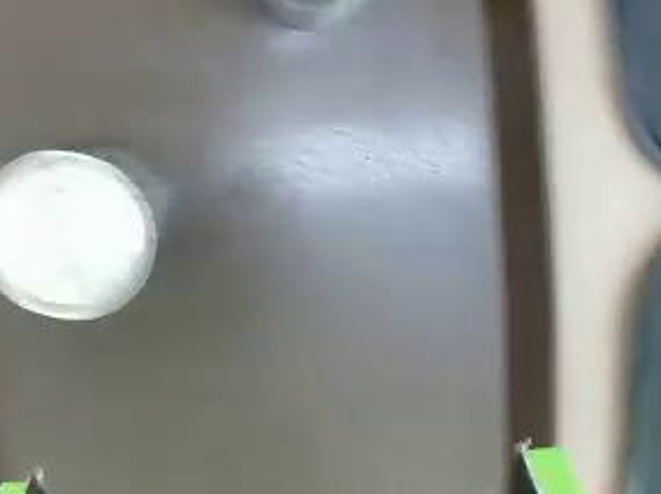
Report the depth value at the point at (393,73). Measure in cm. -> I'd estimate 37.3 centimeters.
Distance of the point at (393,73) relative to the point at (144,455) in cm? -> About 21.3 centimeters.
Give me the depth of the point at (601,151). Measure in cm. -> Maybe 39.6 centimeters.
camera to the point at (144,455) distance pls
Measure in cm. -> I'd estimate 38.6 centimeters.
